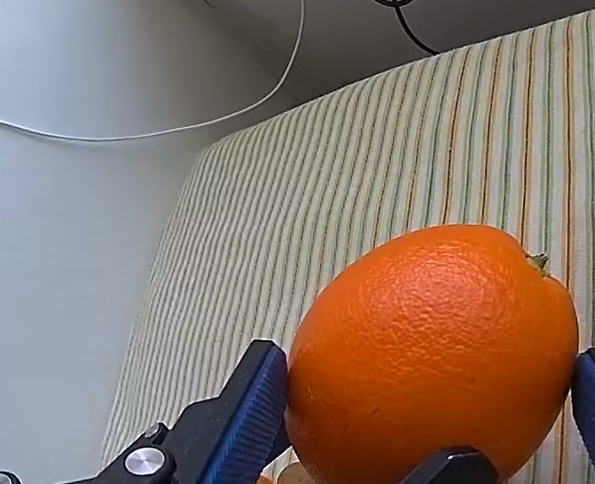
depth check: the surface at (168,257) vs the surface at (268,412), which is farther
Answer: the surface at (168,257)
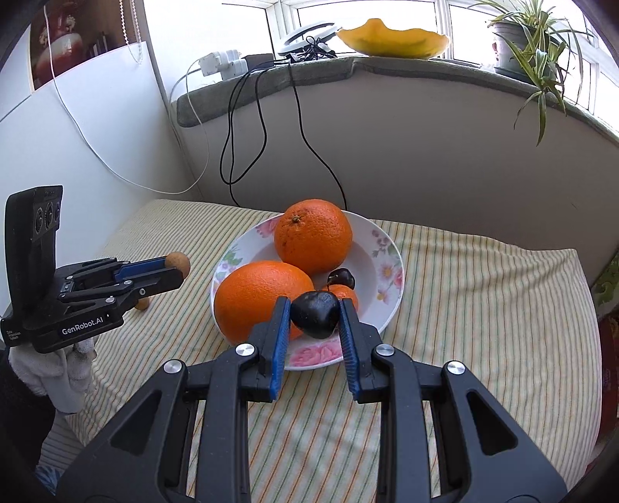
depth check: the surface at (249,105) vs the surface at (440,377), which is farther
Answer: the surface at (249,105)
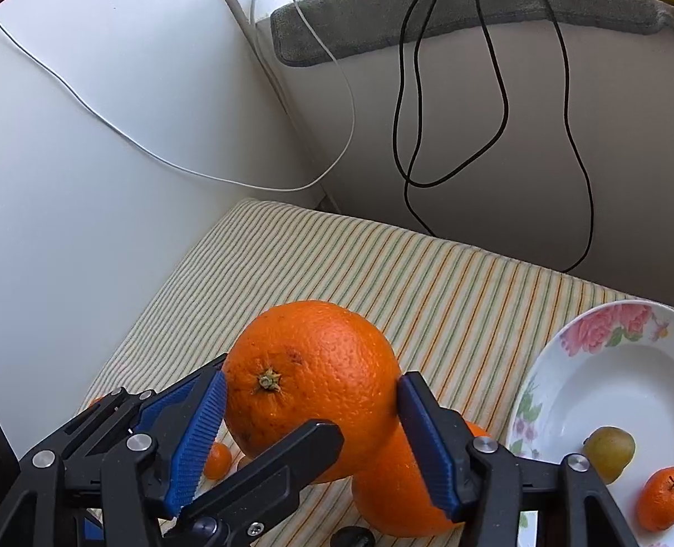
depth check: the surface at (358,321) vs the surface at (566,233), which is farther
Answer: the surface at (566,233)
